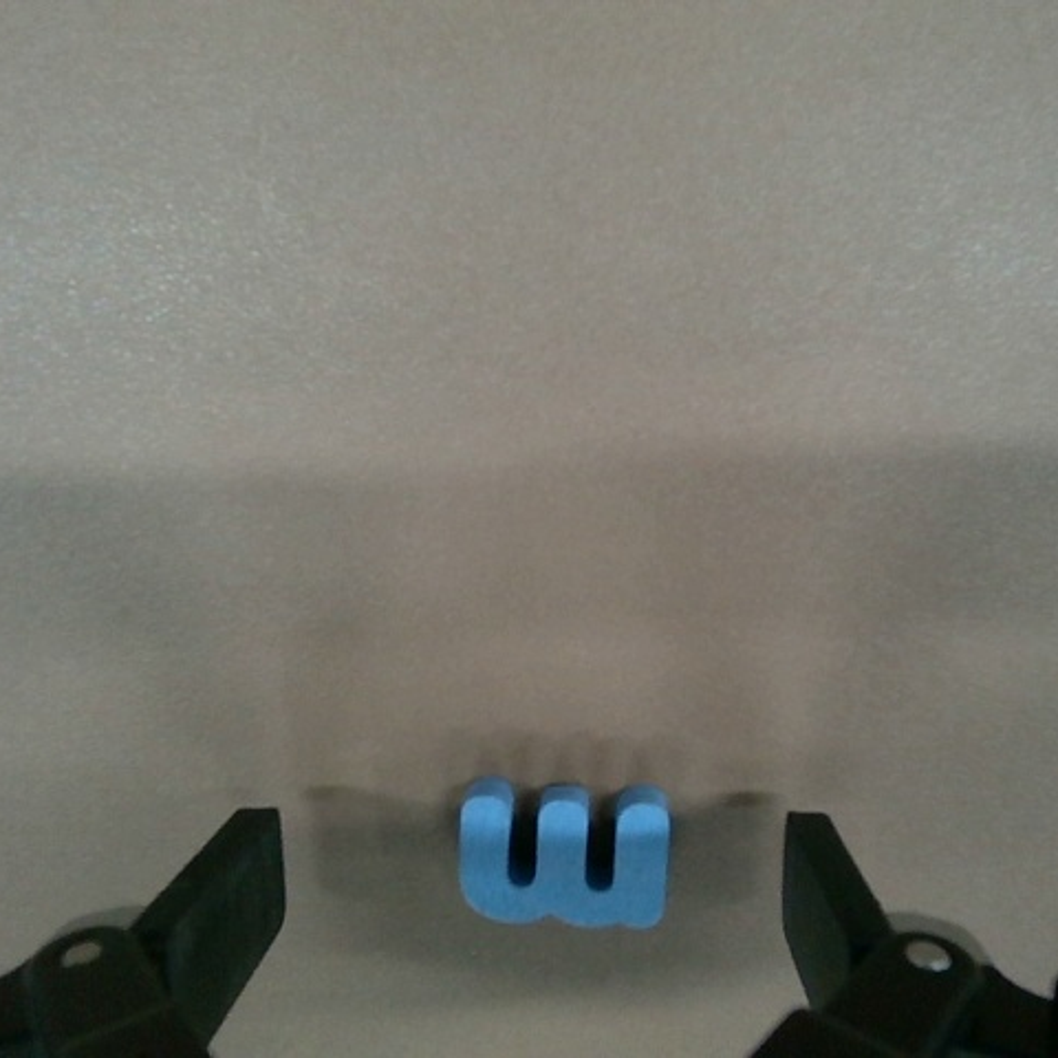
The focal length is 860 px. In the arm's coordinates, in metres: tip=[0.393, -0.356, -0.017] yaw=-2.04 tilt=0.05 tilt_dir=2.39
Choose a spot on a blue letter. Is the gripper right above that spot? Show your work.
Blue letter: pixel (563, 856)
Spot straight below the gripper: (533, 861)
Gap right in the picture: about 0.007 m
Gap up in the picture: about 0.010 m
Picture right, in the arm's axes = (cos(yaw), sin(yaw)) = (cos(-2.04), sin(-2.04)) = (-0.452, -0.892)
Picture up, in the arm's axes = (-sin(yaw), cos(yaw)) = (0.892, -0.452)
Move = gap right * picture right + gap up * picture up = 0.007 * (-0.452, -0.892) + 0.010 * (0.892, -0.452) = (0.006, -0.011) m
Target = tip + move = (0.393, -0.356) + (0.006, -0.011) = (0.399, -0.367) m
Length of the move = sqrt(0.006^2 + (-0.011)^2) = 0.013 m
Lined up (within 0.02 m)? 0.013 < 0.02, so yes
